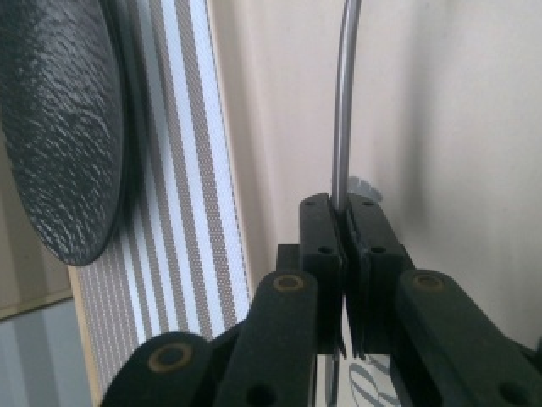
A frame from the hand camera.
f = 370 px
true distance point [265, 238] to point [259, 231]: 0.004 m
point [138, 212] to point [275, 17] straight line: 0.151 m
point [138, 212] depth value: 0.237 m
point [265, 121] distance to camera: 0.148 m
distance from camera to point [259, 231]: 0.154 m
